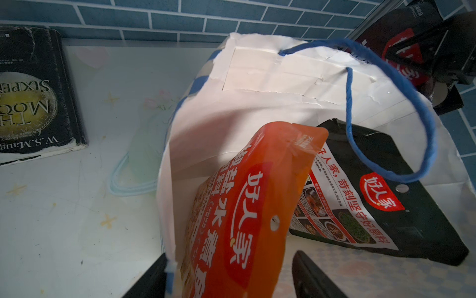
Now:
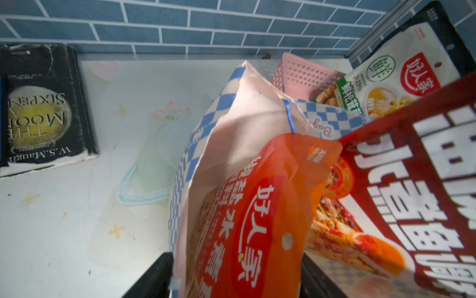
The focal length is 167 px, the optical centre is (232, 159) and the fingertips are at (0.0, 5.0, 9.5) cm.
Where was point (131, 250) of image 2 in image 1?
[124, 240]
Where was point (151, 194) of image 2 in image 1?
[143, 185]
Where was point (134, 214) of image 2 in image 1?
[126, 205]
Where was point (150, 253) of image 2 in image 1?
[143, 242]
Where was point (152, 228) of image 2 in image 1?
[144, 218]
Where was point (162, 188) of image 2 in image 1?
[154, 179]
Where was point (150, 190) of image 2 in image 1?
[142, 181]
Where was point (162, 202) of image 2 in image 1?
[154, 193]
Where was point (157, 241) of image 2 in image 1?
[150, 231]
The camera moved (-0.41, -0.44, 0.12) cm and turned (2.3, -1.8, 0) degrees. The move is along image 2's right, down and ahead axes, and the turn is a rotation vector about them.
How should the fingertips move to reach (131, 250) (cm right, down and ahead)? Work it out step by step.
Same point in image 1: (124, 240)
Lens distortion: small
With the camera's turn undone = (124, 240) rotated by (-2.3, 1.8, 0) degrees = (129, 247)
Parallax in y = 247 - 250 = -3 px, too small to triangulate
Depth: about 28.2 cm
Right of the camera: about -17.1 cm
Down from the camera: about 14.3 cm
Offset = (right, down, depth) - fingertips = (-17.1, 14.3, 28.2) - (0.0, 5.0, 9.5) = (-17.1, 9.3, 18.7) cm
Is that point where the fingertips would close? no
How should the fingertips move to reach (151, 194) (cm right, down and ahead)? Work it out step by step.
Same point in image 1: (143, 185)
Lens distortion: small
With the camera's turn undone = (143, 185) rotated by (-2.3, 1.8, 0) degrees = (149, 191)
Parallax in y = 191 - 194 = -3 px, too small to triangulate
Depth: about 31.2 cm
Right of the camera: about -15.2 cm
Down from the camera: about 6.0 cm
Offset = (right, down, depth) - fingertips = (-15.2, 6.0, 31.2) - (0.0, 5.0, 9.5) = (-15.2, 1.0, 21.7) cm
Is that point where the fingertips would close? no
